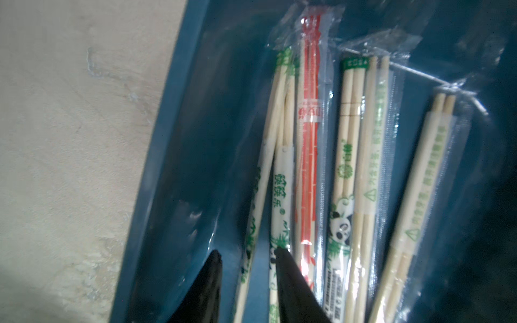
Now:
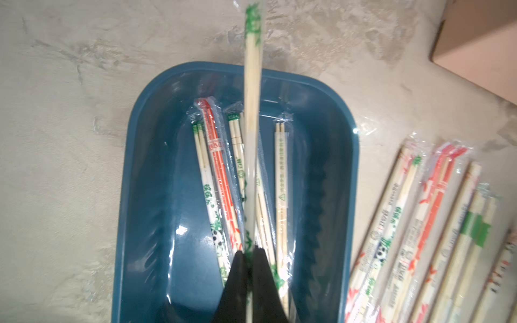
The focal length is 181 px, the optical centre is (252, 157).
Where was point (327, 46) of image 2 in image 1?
out of view
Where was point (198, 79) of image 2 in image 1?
out of view
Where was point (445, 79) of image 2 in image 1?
out of view
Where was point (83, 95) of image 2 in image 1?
[72, 13]
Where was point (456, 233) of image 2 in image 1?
out of view
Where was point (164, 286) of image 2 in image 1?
hidden
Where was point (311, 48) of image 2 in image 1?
out of view
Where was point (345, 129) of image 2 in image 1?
out of view
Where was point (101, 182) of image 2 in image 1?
[99, 147]
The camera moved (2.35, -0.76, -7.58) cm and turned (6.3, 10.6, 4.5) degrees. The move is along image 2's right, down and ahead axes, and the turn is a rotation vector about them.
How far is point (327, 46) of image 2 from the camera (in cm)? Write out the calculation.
Same point in image 1: out of view, so can't triangulate
Depth ≈ 19.8 cm
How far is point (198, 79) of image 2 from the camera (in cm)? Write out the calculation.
Same point in image 1: out of view, so can't triangulate
Depth ≈ 13.8 cm
